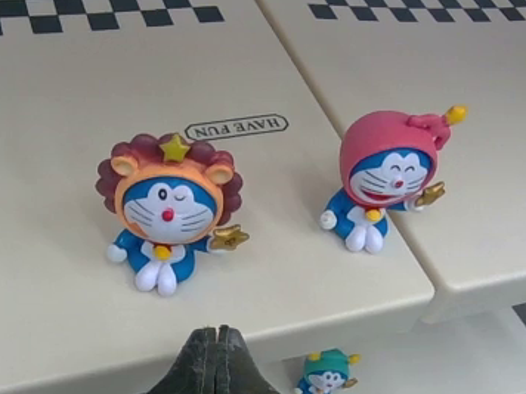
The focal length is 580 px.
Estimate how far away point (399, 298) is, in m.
0.186
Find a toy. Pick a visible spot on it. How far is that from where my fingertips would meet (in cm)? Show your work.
Where the fingertips would meet: pixel (216, 343), depth ~ 14.9 cm
Toy: pixel (390, 149), depth ~ 16.6 cm
Ahead = object depth - fingertip depth = 16.6 - 14.9 = 1.7 cm
Right of the fingertips ~ 5.0 cm
Down from the fingertips ~ -5.4 cm
Distance = sqrt(ahead**2 + right**2 + down**2) = sqrt(1.7**2 + 5.0**2 + (-5.4)**2) = 7.6 cm
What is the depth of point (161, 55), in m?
0.244
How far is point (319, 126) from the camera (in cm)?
23.1
